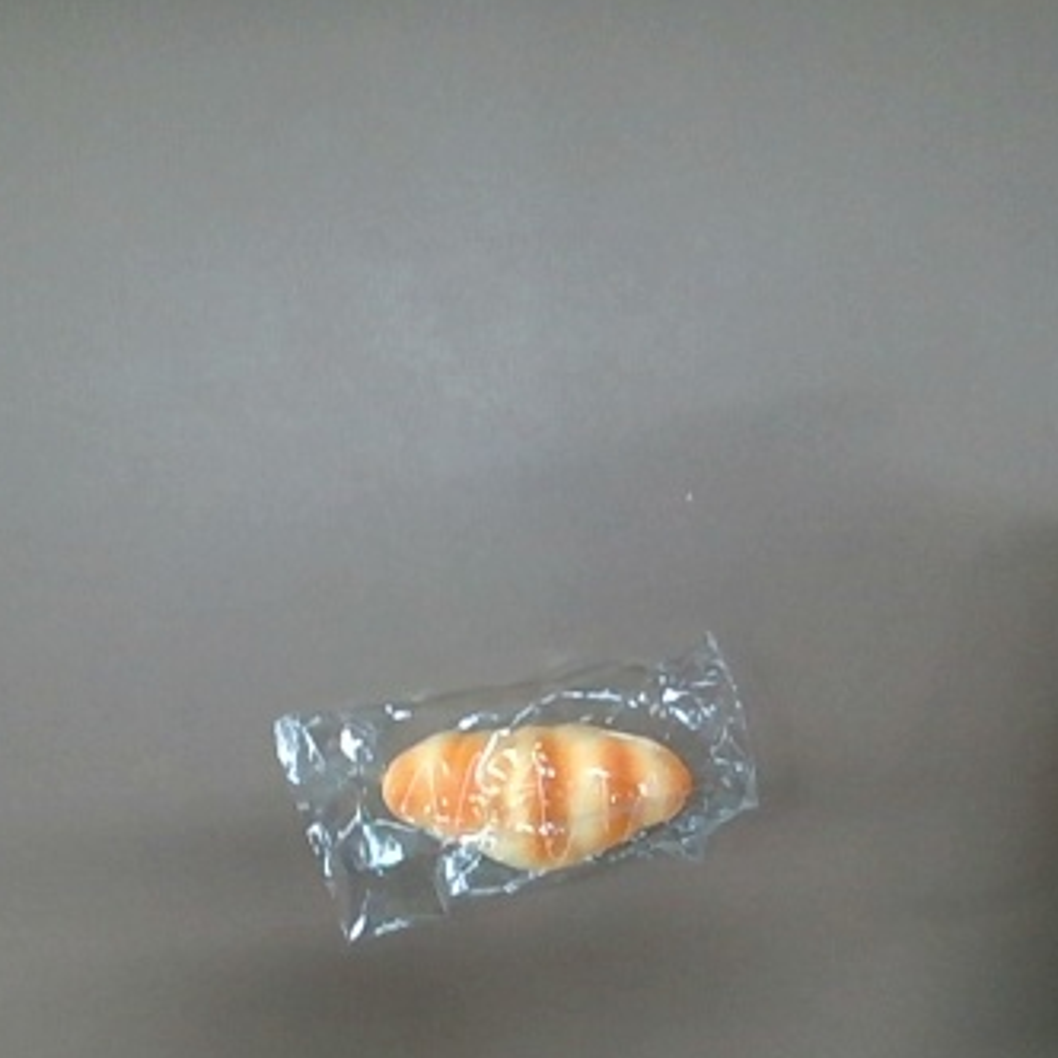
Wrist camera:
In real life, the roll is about 13 cm long.
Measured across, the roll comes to 6 cm.
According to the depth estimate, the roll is 52 cm from the camera.
